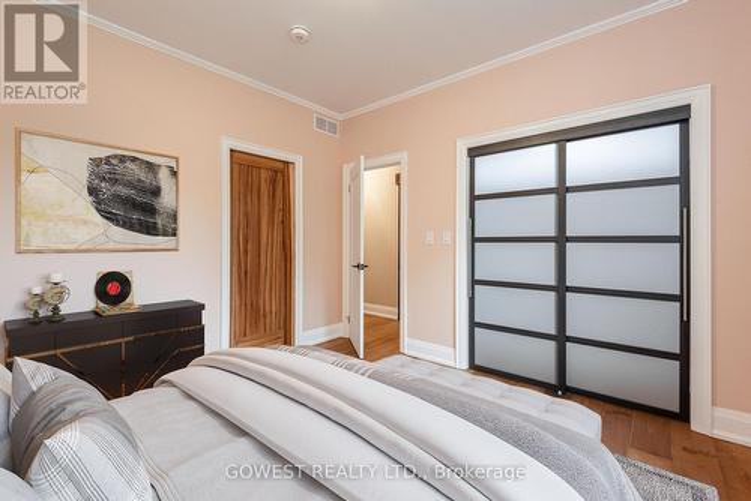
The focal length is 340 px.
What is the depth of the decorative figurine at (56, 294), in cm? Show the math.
Endpoints: (60, 274), (52, 321)
True size ≈ 30.2 cm
Size in the image = sqrt((60 - 52)^2 + (321 - 274)^2) = 48 px
Depth = focal length * true size / size in the image = 340 * 30.2 / 48 = 213.9 cm
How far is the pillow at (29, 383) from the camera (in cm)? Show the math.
Endpoints: (60, 370), (10, 425)
True size ≈ 19.9 cm
Size in the image = sqrt((60 - 10)^2 + (425 - 370)^2) = 74 px
Depth = focal length * true size / size in the image = 340 * 19.9 / 74 = 91.4 cm
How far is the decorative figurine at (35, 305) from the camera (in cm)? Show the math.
Endpoints: (33, 286), (36, 324)
True size ≈ 23.3 cm
Size in the image = sqrt((36 - 33)^2 + (324 - 286)^2) = 38 px
Depth = focal length * true size / size in the image = 340 * 23.3 / 38 = 208.5 cm
